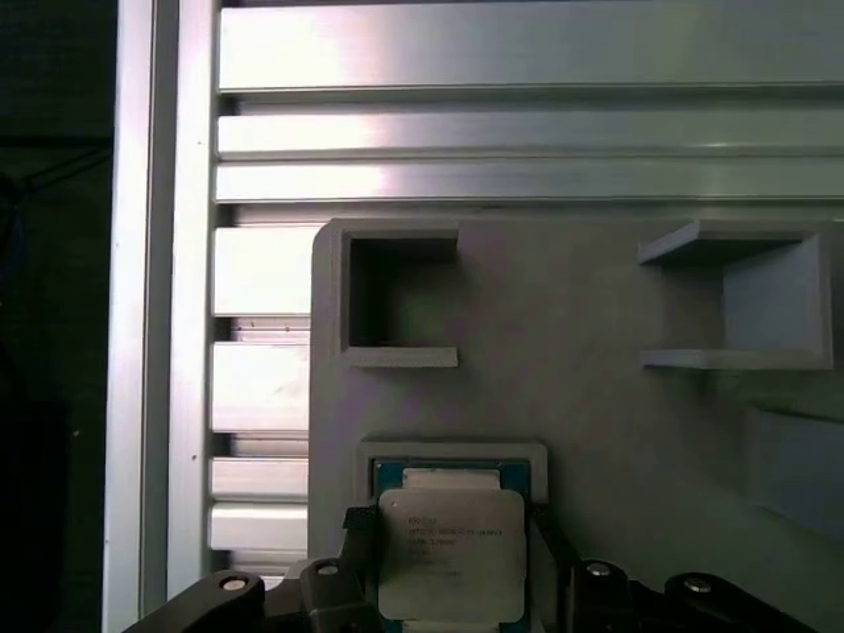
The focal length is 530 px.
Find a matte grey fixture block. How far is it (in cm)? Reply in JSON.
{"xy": [774, 267], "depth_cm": 14.2}
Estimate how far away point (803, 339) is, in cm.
13.2
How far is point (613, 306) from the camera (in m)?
0.17
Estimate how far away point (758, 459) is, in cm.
16.3
